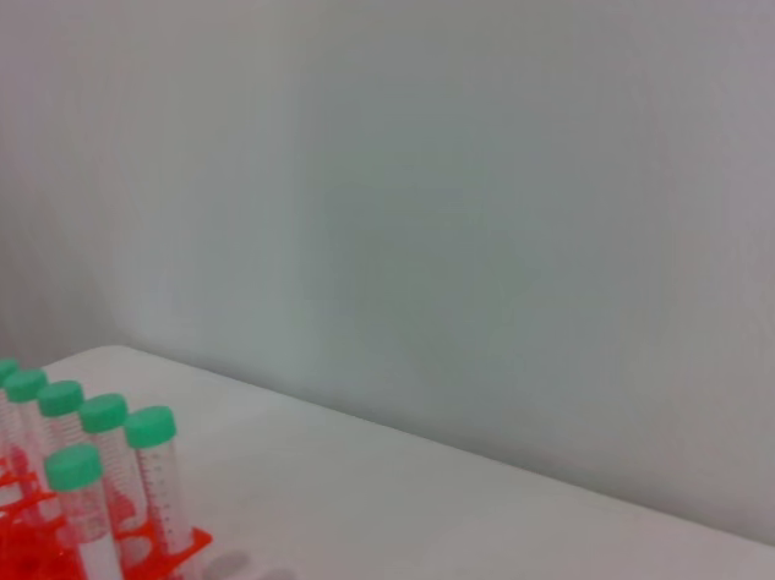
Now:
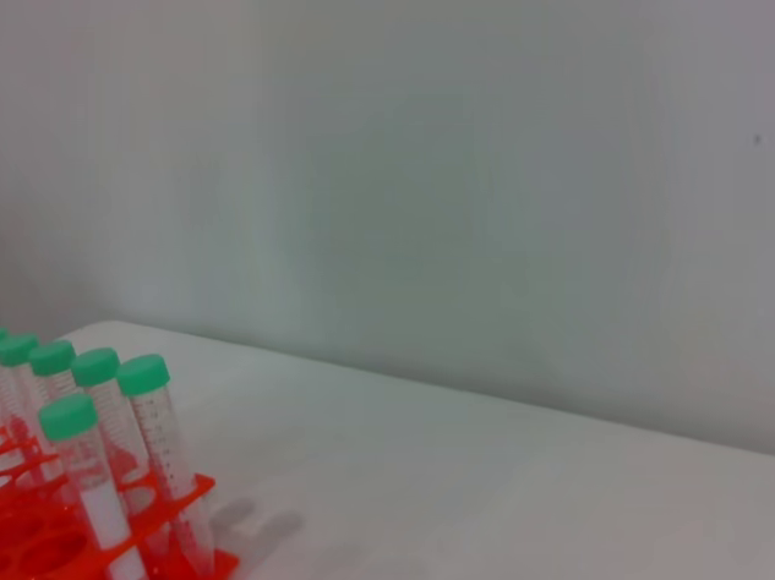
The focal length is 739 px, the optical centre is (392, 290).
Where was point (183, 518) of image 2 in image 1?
[177, 572]
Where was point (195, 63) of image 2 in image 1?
[223, 105]
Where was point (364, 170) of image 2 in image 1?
[381, 225]
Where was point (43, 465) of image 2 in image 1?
[41, 503]
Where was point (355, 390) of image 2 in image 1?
[356, 442]
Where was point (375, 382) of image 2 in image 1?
[376, 434]
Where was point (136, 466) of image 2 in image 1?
[134, 514]
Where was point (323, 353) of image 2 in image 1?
[326, 398]
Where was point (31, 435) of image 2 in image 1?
[30, 469]
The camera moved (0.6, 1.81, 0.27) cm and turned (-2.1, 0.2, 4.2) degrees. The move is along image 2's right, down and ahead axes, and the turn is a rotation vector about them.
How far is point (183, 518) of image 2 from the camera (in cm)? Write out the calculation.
Match in image 1: (177, 572)
Lens distortion: small
With the camera's turn undone = (177, 572) rotated by (2.1, -0.2, -4.2) degrees = (197, 556)
Disparity in y = 556 - 518 = 38 px
Pixels from centre = 556 - 290 = 266 px
Depth = (focal length * move down - pixels from centre * move ahead) / disparity = (739 * 1.81 - 266 * 0.27) / 38 = (1337.59 - 71.82) / 38 = 1265.77 / 38 = 33.3 cm
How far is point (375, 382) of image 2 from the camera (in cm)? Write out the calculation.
Match in image 1: (376, 434)
Lens distortion: small
With the camera's turn undone = (376, 434) rotated by (2.1, -0.2, -4.2) degrees = (383, 407)
Disparity in y = 407 - 382 = 25 px
Pixels from centre = 407 - 290 = 117 px
Depth = (focal length * move down - pixels from centre * move ahead) / disparity = (739 * 1.81 - 117 * 0.27) / 25 = (1337.59 - 31.59) / 25 = 1306 / 25 = 52.2 cm
